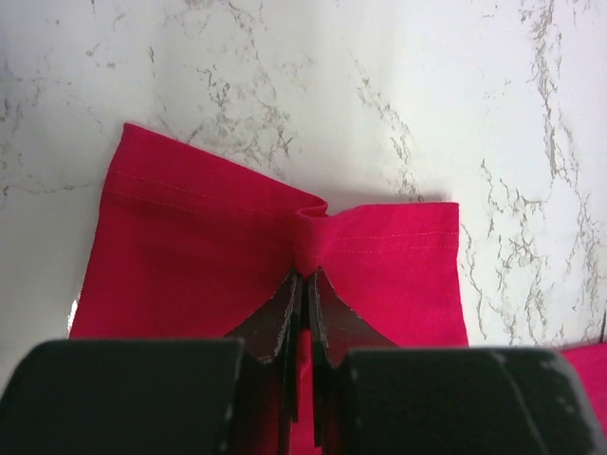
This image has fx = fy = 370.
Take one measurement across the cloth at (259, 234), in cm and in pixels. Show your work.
Actual span ~ 15.3 cm
Endpoints: (97, 230), (457, 240)
Apparent span = sqrt((457 - 97)**2 + (240 - 230)**2) = 360 px
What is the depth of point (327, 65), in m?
0.144
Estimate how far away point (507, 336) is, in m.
0.212
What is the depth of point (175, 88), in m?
0.125
